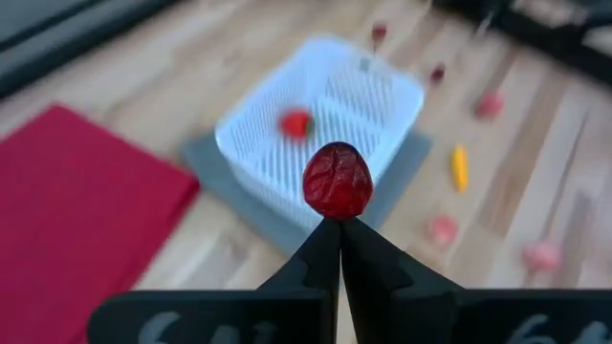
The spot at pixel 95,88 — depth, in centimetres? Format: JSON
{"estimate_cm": 40.3}
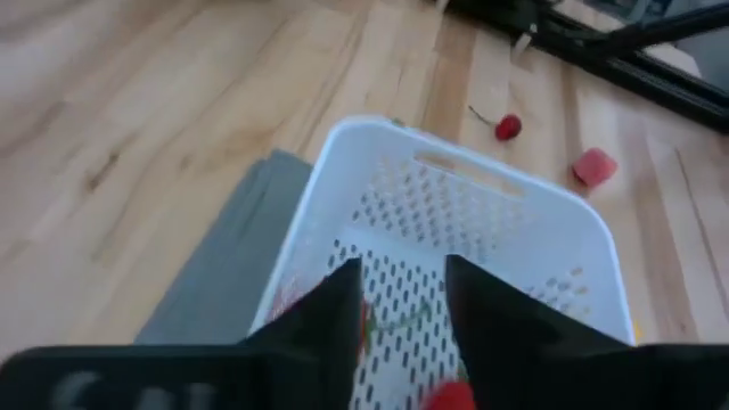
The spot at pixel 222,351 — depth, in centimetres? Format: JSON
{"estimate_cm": 3.5}
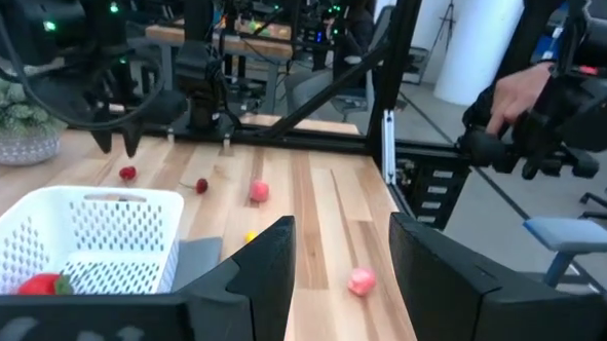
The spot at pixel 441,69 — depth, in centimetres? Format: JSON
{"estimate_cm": 480.9}
